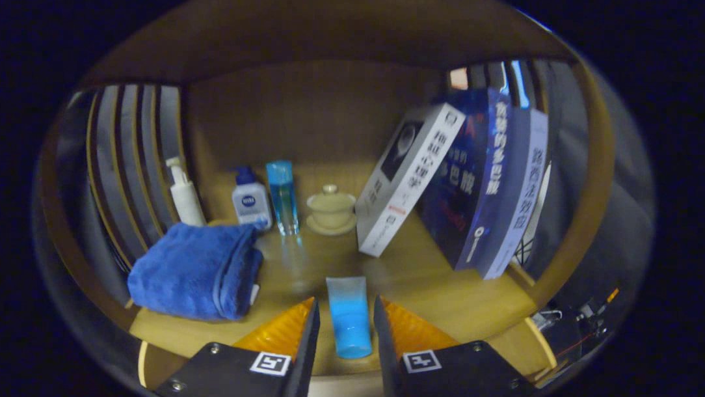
Between the point at (252,337) and the point at (519,277), the one closer to the camera is the point at (252,337).
In camera coordinates, the point at (308,224) has a depth of 357 millimetres.
The distance from the camera to the point at (332,345) is 156 millimetres.
In this image, the depth of the point at (195,174) is roughly 362 millimetres.
How much farther the point at (330,234) is than the point at (496,109) from the camera: 166 millimetres.
From the point at (195,174) to the point at (519,277) it is 615 millimetres.
